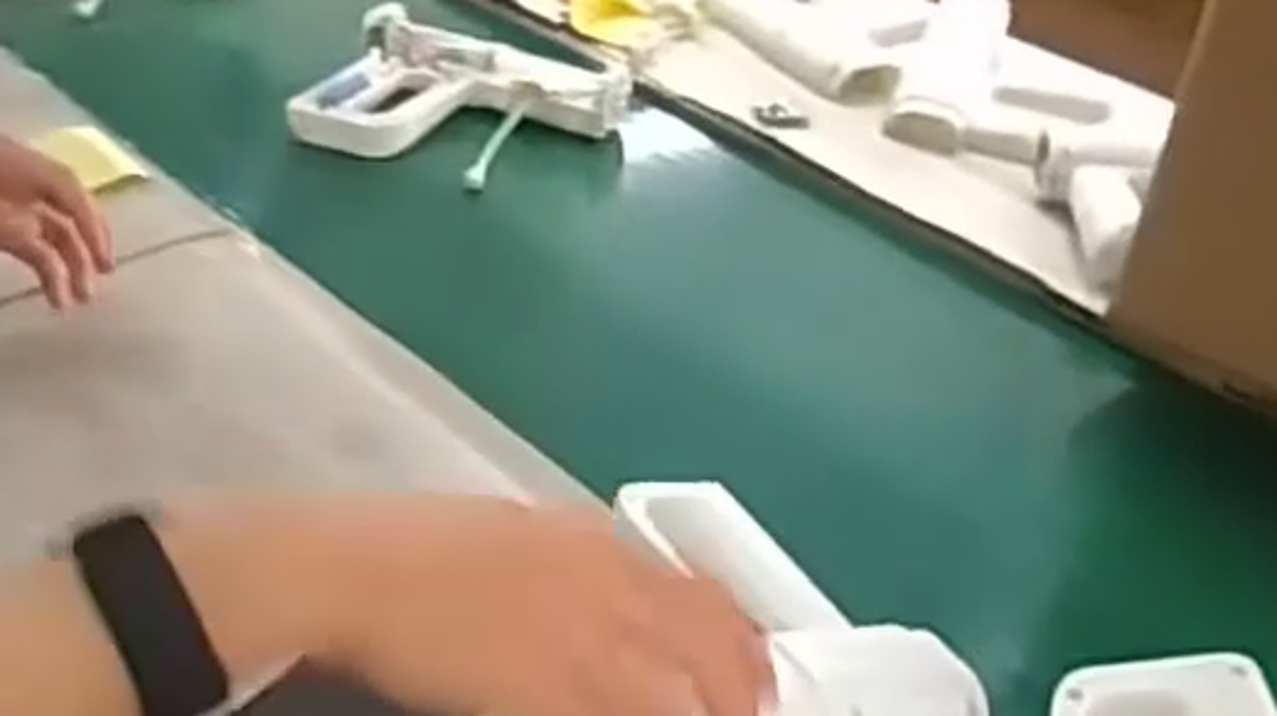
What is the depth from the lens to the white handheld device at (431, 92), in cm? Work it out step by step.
Edge pixels: (287, 122), (630, 77)
True size across the line of sight ≈ 26.5 cm
Size in the image = sqrt((630 - 287)^2 + (122 - 77)^2) = 346 px
Focal length ≈ 1540 px
Distance = focal length * true size / size in the image = 1540 * 26.5 / 346 = 117.9 cm
